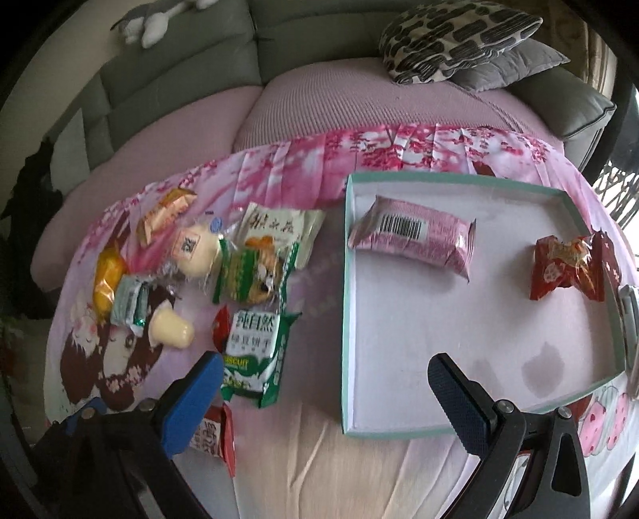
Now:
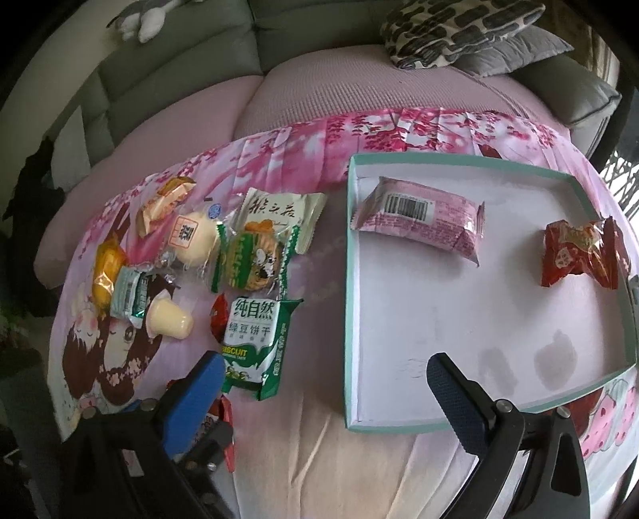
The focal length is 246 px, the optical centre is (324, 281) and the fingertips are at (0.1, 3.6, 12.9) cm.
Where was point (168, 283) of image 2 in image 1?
[170, 294]
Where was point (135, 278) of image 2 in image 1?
[136, 287]
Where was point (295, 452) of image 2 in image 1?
[294, 458]
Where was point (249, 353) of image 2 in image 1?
[251, 364]
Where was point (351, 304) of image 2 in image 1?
[347, 317]
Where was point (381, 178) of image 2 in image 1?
[377, 197]
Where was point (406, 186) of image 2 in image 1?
[401, 205]
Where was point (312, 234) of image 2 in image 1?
[310, 250]
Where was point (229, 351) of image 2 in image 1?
[231, 361]
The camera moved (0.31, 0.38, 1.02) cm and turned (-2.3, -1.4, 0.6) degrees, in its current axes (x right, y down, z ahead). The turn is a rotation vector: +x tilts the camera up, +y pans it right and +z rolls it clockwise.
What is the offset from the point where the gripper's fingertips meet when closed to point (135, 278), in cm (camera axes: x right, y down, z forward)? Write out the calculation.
Same point in image 1: (136, 287)
Lens distortion: too large to triangulate
Depth ≈ 21.4 cm
Right of the camera ≈ -21.0 cm
Down from the camera ≈ -0.3 cm
Offset = (right, down, depth) - fingertips = (-21.0, -0.3, 21.4) - (0.1, 3.6, 12.9) = (-21.1, -3.9, 8.5) cm
Is that point where the fingertips would close? no
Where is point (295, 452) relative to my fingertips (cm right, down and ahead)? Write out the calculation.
Same point in image 1: (294, 458)
Lens distortion: too large to triangulate
Depth ≈ 14.6 cm
Right of the camera ≈ -2.1 cm
Down from the camera ≈ 12.4 cm
Offset = (right, down, depth) - fingertips = (-2.1, 12.4, 14.6) - (0.1, 3.6, 12.9) = (-2.2, 8.8, 1.7) cm
Is that point where the fingertips would close? no
